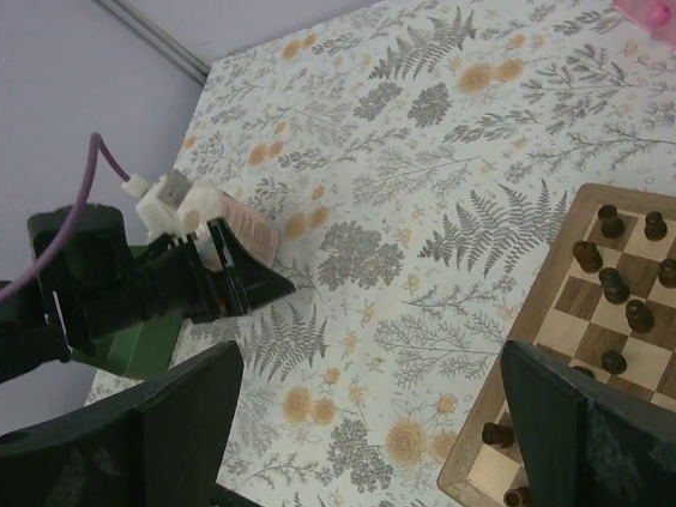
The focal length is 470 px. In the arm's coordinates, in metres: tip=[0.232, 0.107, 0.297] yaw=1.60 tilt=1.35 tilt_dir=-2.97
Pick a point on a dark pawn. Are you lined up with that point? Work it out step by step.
Dark pawn: at (613, 227)
Going straight down, the gripper lands at: (573, 445)
Error right in the image ~ 0.066 m
Error up in the image ~ 0.153 m
Image right, in the arm's axes = (cos(yaw), sin(yaw)) = (cos(1.60), sin(1.60)) = (-0.029, 1.000)
Image up, in the arm's axes = (-sin(yaw), cos(yaw)) = (-1.000, -0.029)
Move = error right * image right + error up * image up = 0.066 * (-0.029, 1.000) + 0.153 * (-1.000, -0.029) = (-0.155, 0.062) m
New position = tip + move = (0.232, 0.107) + (-0.155, 0.062) = (0.077, 0.169) m
Distance to move = sqrt((-0.155)**2 + 0.062**2) = 0.167 m
Lined up (within 0.02 m)? 0.167 >= 0.02, so no
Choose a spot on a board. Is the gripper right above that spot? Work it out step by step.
Board: at (567, 318)
Going straight down, the gripper lands at: (573, 445)
Error right in the image ~ 0.019 m
Error up in the image ~ 0.092 m
Image right, in the arm's axes = (cos(yaw), sin(yaw)) = (cos(1.60), sin(1.60)) = (-0.029, 1.000)
Image up, in the arm's axes = (-sin(yaw), cos(yaw)) = (-1.000, -0.029)
Move = error right * image right + error up * image up = 0.019 * (-0.029, 1.000) + 0.092 * (-1.000, -0.029) = (-0.093, 0.016) m
New position = tip + move = (0.232, 0.107) + (-0.093, 0.016) = (0.139, 0.123) m
Distance to move = sqrt((-0.093)**2 + 0.016**2) = 0.094 m
Lined up (within 0.02 m)? 0.094 >= 0.02, so no
